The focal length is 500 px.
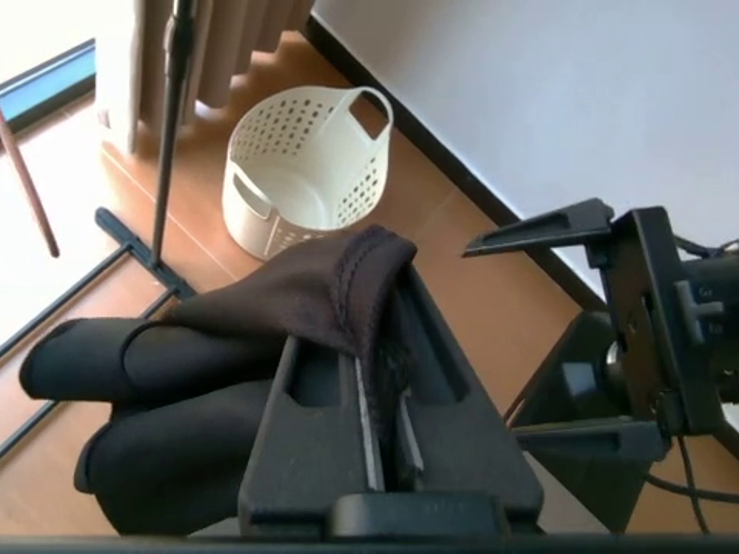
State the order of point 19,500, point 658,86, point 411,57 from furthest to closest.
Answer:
point 411,57, point 658,86, point 19,500

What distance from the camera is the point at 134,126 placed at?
1229 mm

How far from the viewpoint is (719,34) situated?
1.162 m

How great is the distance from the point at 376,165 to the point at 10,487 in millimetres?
1137

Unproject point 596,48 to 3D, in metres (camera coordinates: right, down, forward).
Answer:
(0.566, -0.574, 1.309)

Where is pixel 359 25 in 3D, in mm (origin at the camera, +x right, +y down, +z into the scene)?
(-35, -819, 1631)

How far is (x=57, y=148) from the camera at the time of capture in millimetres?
1266

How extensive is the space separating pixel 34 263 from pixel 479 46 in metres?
1.333

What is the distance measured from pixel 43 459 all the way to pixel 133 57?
89.9cm

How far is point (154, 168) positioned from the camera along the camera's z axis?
4.494 feet

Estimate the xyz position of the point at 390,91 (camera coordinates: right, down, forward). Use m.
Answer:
(0.068, -0.637, 1.736)

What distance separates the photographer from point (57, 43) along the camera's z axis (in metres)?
1.268

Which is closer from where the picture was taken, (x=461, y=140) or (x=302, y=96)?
(x=302, y=96)

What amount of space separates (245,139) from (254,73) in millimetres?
472

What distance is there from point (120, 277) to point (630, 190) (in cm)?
142.6

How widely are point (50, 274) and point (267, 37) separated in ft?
3.151

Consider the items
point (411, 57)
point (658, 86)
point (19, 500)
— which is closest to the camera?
point (19, 500)

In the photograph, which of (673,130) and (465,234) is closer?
(673,130)

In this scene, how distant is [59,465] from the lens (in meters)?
1.052

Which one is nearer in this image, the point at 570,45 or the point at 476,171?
the point at 570,45

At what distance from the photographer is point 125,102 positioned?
3.744 ft

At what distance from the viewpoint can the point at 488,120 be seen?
63.23 inches

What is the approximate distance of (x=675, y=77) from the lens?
4.132ft
